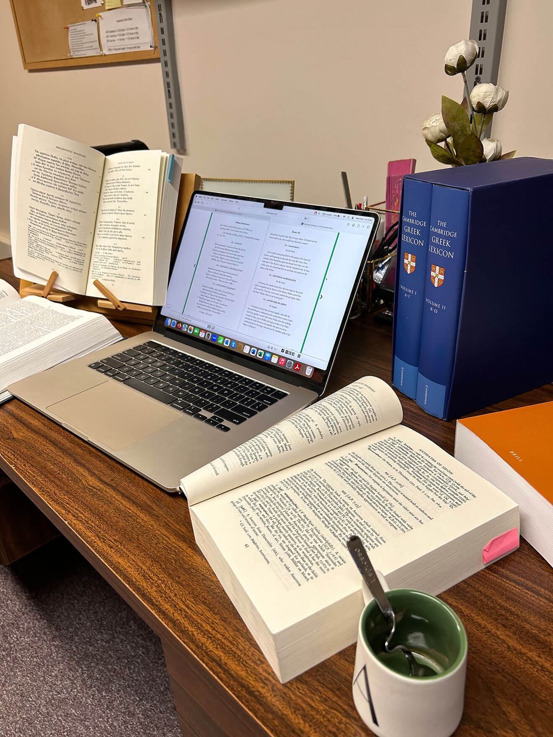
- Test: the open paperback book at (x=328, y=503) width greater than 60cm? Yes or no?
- No.
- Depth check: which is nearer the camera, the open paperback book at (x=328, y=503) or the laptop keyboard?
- The open paperback book.
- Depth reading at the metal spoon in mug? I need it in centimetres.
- 56.2cm.
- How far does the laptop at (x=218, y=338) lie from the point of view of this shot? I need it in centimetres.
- 98.4cm.
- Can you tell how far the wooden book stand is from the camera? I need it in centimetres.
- 111.8cm.
